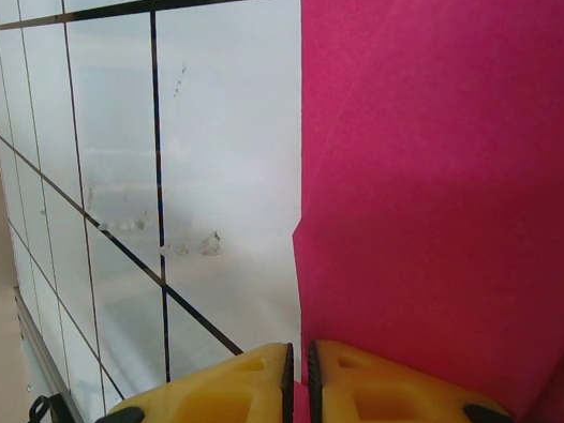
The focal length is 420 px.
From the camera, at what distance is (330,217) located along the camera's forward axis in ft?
0.280

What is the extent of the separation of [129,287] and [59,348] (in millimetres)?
236

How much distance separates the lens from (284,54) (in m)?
0.091

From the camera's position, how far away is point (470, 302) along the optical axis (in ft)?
0.216

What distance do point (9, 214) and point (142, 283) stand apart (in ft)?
1.261

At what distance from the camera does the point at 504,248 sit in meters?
0.060

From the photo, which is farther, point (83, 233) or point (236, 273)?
point (83, 233)

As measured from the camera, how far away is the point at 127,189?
179 millimetres

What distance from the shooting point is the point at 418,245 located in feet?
0.233

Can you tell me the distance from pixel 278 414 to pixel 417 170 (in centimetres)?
4.4

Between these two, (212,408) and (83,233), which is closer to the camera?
(212,408)

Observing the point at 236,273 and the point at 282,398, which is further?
the point at 236,273

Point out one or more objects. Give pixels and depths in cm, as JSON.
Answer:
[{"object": "paper", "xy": [455, 160], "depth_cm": 6.3}]

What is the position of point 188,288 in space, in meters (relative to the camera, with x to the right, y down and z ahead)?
(-0.033, 0.027, 0.150)

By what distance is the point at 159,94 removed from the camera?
141 millimetres

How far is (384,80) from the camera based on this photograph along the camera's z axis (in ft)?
0.229

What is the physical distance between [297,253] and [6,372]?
66.3 cm

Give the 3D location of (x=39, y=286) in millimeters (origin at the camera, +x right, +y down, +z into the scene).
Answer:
(-232, 72, 409)
